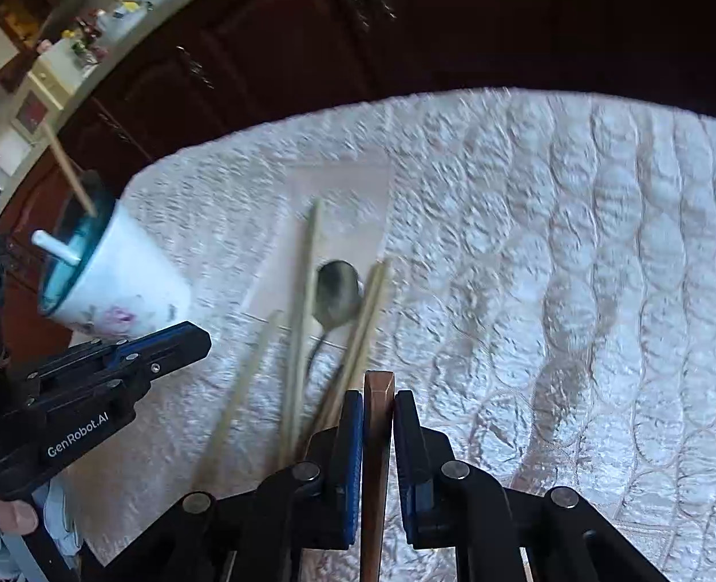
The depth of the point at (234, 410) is 215 millimeters.
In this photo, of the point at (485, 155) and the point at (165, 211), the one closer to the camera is the point at (485, 155).
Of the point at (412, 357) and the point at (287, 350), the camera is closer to the point at (412, 357).
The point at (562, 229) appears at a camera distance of 176 millimeters.
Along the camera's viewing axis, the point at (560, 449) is 131 millimeters out.
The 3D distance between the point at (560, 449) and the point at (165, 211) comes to 428 millimeters.
